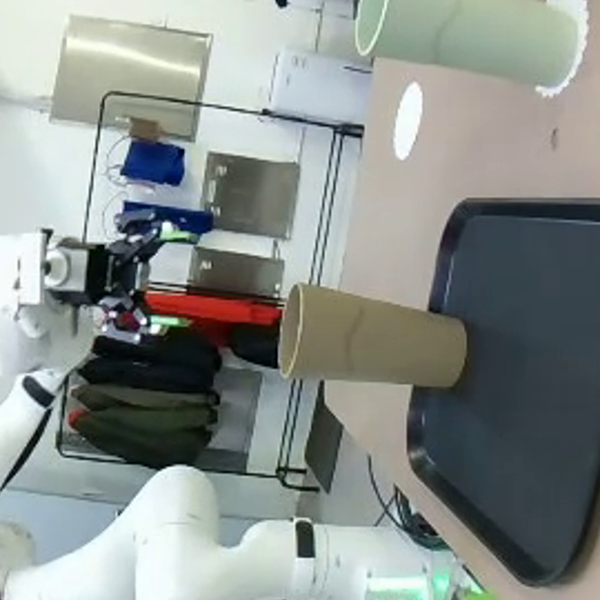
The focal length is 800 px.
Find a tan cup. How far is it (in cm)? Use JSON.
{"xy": [341, 336], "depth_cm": 66.9}
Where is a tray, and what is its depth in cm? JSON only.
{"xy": [543, 276], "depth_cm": 56.7}
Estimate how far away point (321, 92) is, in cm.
400.9
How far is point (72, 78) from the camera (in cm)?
411.5
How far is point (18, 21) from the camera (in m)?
4.067
